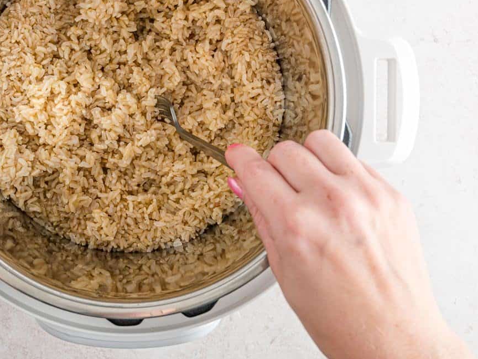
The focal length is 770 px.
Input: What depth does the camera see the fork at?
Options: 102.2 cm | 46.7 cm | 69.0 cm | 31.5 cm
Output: 46.7 cm
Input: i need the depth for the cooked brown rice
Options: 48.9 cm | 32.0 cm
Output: 48.9 cm
